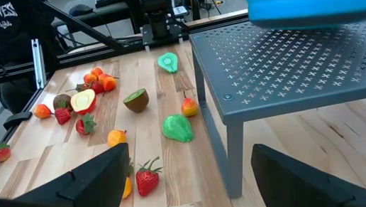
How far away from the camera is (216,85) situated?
9.39 inches

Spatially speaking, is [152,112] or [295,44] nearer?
[295,44]

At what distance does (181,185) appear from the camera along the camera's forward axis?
30.8cm

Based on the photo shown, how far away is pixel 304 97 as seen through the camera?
0.20m

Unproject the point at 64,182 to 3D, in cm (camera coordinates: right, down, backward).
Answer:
(-3.4, 2.3, -6.4)

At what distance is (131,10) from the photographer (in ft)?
3.52

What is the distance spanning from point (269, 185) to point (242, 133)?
5.06 inches

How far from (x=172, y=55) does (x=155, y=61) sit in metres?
0.08

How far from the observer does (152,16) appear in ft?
2.29

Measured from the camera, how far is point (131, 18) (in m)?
1.10

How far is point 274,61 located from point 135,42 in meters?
0.57

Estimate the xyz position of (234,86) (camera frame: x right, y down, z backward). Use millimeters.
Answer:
(50, -17, -231)

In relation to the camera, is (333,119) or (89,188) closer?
(89,188)

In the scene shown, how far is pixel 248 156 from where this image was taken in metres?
0.33

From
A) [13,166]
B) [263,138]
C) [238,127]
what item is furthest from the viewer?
[13,166]

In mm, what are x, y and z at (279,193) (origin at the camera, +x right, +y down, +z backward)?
(35, 33, -85)

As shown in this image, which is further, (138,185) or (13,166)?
(13,166)

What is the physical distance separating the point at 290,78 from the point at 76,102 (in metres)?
0.42

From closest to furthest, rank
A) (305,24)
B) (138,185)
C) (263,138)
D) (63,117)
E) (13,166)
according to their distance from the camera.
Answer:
(305,24)
(138,185)
(263,138)
(13,166)
(63,117)

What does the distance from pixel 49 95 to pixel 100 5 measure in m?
0.68

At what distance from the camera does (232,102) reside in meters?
0.21

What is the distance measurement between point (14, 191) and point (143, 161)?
0.688 feet

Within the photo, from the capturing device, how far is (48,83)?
0.66 metres
